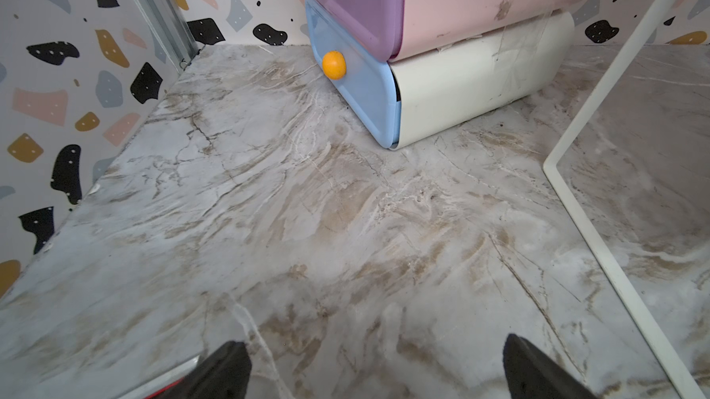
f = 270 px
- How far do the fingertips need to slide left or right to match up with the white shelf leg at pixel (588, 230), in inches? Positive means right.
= +6.2
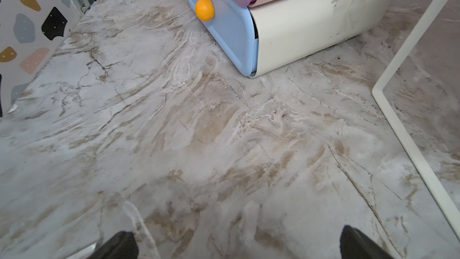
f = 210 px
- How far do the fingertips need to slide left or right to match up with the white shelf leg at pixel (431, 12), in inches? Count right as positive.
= +6.0
